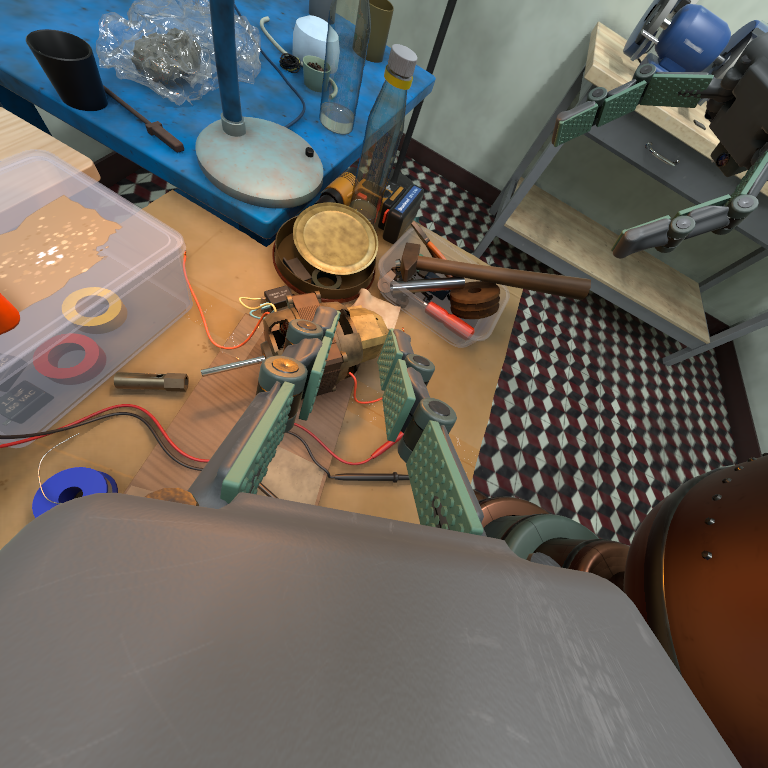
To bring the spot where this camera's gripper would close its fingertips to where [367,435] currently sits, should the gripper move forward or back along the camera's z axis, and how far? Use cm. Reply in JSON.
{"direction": "forward", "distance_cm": 25.5}

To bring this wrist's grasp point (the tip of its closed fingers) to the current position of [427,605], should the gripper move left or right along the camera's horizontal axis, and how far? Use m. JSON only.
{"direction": "right", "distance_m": 0.019}

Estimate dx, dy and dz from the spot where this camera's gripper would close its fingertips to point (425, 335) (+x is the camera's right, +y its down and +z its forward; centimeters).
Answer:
(8.4, -6.5, 35.5)

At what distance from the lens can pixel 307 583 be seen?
0.124ft

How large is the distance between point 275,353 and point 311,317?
0.06 metres

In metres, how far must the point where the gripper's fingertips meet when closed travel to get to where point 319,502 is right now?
0.27

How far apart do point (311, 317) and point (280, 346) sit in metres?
0.09

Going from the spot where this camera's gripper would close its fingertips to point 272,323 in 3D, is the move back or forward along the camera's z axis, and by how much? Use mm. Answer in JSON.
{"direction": "forward", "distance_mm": 169}

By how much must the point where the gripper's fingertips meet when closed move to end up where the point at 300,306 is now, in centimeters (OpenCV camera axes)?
(-8.1, -7.1, 18.2)

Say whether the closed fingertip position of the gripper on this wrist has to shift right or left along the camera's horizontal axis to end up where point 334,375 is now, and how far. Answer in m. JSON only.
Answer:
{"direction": "left", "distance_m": 0.045}

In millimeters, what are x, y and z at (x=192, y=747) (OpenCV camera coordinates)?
(-15, 29, 25)

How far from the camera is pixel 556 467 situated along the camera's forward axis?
1373 millimetres

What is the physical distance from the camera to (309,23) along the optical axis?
2.090 feet

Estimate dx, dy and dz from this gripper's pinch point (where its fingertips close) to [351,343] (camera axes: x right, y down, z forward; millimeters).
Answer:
(-24, -30, 189)

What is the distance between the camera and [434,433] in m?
0.11

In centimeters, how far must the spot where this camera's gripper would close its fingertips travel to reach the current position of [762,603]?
31.9

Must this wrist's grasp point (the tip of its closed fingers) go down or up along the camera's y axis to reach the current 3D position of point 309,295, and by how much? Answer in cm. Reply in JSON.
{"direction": "up", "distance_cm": 8.6}

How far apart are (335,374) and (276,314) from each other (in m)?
0.09

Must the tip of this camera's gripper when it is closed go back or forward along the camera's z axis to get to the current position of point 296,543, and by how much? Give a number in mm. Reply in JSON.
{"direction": "back", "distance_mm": 127}

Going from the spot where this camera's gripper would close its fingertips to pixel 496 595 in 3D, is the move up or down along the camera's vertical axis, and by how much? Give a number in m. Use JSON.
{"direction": "down", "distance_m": 0.048}
